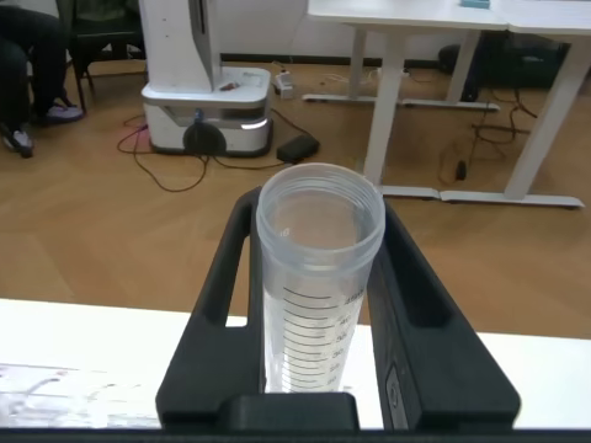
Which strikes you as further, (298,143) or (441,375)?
(298,143)

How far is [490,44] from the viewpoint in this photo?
8.317ft

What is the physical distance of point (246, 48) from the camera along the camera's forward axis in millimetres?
3016

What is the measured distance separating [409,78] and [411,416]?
9.930ft

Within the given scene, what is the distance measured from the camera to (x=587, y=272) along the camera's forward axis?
1.41 m

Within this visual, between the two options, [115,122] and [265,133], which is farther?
[115,122]

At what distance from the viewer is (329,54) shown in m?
3.04

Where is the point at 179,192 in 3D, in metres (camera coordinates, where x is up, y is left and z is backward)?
(0.122, 0.494, -1.663)

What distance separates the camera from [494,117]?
2.34m

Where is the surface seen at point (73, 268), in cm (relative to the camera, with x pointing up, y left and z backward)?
(-16.1, 75.5, -131.1)

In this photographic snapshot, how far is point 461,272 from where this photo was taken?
1.38m

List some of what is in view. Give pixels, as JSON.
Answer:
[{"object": "seemingly empty test tube", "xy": [319, 289]}]

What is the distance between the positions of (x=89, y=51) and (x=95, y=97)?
27.0 centimetres

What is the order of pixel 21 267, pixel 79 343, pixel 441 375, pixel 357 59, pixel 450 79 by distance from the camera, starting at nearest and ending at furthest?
pixel 441 375 → pixel 79 343 → pixel 21 267 → pixel 357 59 → pixel 450 79

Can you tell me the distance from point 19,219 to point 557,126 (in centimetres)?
204.1

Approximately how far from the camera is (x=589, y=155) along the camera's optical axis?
6.704ft

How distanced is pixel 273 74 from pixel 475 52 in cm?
132.0

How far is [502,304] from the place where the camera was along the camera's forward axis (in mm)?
1281
